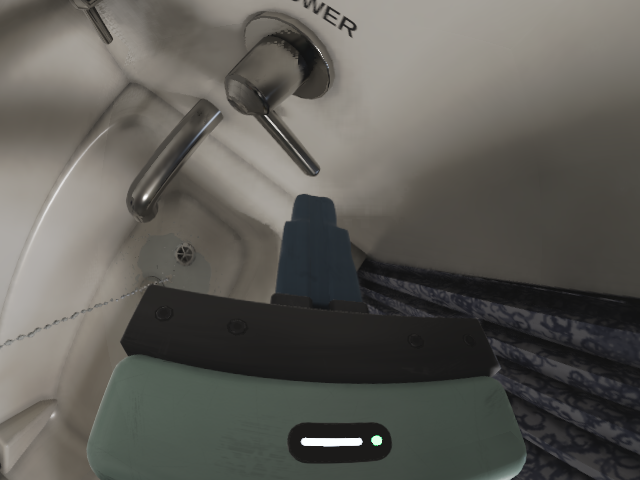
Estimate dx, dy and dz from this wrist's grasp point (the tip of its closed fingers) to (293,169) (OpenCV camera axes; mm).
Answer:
(-29, -78, 198)

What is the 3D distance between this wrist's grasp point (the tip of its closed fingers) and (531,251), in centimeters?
15.4

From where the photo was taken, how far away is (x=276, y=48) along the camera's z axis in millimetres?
127

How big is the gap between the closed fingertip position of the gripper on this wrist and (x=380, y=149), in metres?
0.078

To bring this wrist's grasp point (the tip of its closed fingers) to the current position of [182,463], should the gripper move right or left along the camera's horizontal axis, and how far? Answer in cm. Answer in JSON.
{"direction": "left", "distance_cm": 1.7}

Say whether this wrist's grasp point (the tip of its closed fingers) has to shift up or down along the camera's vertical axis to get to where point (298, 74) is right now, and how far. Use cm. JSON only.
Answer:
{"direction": "up", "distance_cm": 8.1}

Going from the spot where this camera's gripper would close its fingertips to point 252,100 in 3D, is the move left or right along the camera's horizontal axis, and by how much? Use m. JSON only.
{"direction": "left", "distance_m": 0.031}

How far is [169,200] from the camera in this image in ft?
2.538

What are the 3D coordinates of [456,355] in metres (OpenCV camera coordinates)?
(0.035, 0.030, 0.063)

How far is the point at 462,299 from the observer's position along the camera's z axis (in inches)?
11.20

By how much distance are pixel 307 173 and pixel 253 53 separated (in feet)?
0.285

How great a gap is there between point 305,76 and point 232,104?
45 mm

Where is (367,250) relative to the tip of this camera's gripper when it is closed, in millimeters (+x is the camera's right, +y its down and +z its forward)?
(88, 30, 335)

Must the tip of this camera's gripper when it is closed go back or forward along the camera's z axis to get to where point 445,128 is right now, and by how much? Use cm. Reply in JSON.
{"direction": "back", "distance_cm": 2.5}

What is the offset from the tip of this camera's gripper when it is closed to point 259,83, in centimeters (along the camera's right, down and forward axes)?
(-2.6, -6.9, -2.4)

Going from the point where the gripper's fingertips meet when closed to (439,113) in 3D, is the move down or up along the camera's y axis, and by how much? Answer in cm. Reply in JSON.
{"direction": "up", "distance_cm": 5.1}

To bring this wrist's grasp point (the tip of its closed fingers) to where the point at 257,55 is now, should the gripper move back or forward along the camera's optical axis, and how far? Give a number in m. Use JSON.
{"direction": "back", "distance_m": 0.026}

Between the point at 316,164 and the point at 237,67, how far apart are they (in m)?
0.082

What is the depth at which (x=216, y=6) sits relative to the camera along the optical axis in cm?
13.1

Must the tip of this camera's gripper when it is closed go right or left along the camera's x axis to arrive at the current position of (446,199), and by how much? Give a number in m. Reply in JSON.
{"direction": "right", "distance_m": 0.095}
